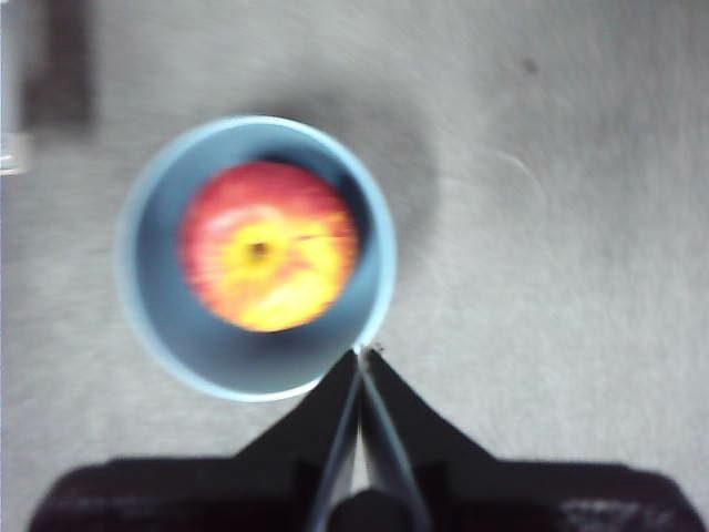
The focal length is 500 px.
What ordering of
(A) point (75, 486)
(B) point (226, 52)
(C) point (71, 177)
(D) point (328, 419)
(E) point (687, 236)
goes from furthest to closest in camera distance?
(C) point (71, 177) > (B) point (226, 52) > (E) point (687, 236) > (D) point (328, 419) > (A) point (75, 486)

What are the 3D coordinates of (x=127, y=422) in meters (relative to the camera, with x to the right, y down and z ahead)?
(-0.138, 0.093, 0.294)

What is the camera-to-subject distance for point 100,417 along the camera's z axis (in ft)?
0.973

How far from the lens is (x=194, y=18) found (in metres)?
0.269

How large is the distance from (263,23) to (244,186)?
10.6 centimetres

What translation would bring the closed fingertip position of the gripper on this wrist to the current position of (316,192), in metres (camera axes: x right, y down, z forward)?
(-0.020, -0.057, 0.078)

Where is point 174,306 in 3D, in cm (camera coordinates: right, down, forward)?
(-9.1, 2.0, 24.1)

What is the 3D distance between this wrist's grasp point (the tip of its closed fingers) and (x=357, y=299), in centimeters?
10.0

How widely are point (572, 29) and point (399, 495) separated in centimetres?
23.5

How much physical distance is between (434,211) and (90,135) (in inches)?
7.82

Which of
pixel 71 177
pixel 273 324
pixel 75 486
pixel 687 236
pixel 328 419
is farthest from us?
pixel 71 177

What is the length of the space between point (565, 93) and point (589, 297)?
0.325 feet

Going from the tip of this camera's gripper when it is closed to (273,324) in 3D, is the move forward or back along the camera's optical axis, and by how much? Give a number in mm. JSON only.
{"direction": "forward", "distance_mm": 79}

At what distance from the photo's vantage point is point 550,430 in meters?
0.253

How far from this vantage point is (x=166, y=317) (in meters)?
0.235

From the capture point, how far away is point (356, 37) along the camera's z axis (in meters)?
0.254

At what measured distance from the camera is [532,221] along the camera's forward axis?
0.810ft

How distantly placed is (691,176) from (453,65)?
123mm

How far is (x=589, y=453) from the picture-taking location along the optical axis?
25.1 cm

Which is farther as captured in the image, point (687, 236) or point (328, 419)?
point (687, 236)

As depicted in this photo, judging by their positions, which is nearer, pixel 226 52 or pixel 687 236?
pixel 687 236

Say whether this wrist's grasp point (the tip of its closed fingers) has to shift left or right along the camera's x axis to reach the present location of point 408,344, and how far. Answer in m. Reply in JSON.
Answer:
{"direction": "right", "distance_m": 0.024}

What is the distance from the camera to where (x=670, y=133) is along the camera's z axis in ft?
0.766

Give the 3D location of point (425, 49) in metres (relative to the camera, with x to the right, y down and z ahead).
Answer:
(0.031, -0.107, 0.249)

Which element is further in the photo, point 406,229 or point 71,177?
point 71,177

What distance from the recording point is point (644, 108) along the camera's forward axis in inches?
9.23

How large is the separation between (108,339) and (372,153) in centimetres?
18.7
